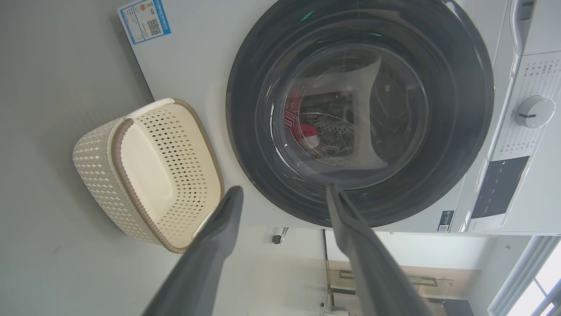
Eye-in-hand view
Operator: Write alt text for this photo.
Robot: A sideways view of a gripper in front of a front-loading washing machine, with a cream basket nearby.
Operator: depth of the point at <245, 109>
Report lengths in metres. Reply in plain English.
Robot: That's 0.397 m.
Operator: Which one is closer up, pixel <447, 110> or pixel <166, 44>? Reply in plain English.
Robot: I'd say pixel <447, 110>.
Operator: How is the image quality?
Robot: Slightly hazy and soft
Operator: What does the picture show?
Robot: It shows a white front-loading washer with a dark round door, a perforated cream basket beside it, and two grey gripper fingers reaching into view.
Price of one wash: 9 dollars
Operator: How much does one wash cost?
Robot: One wash costs 9 dollars.
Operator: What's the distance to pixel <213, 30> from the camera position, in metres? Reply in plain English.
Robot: The camera is 0.362 m from pixel <213, 30>.
